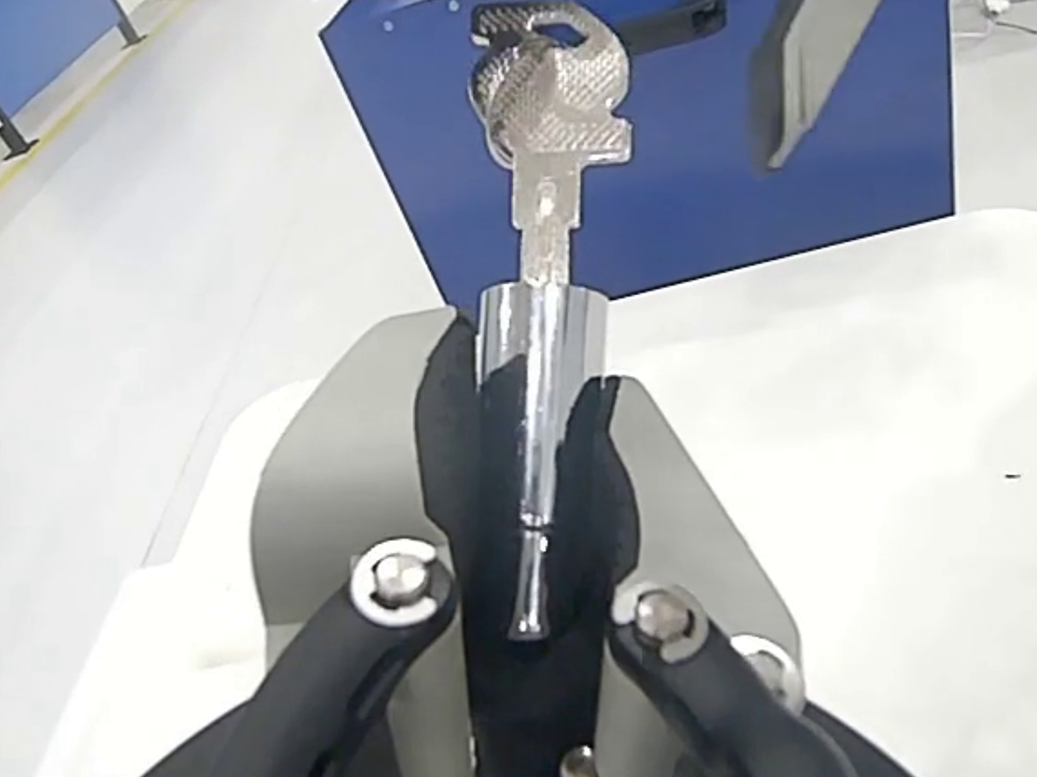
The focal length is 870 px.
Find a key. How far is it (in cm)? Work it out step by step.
Position in the image: (548, 102)
Endpoints: (488, 144), (630, 144)
Apparent size = 630 - 488 = 142 px
True size ~ 2.1 cm
Distance = focal length * true size / apparent size = 870 * 2.1 / 142 = 12.9 cm
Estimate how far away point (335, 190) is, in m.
2.533
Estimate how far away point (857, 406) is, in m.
0.482
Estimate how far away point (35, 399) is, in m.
2.166
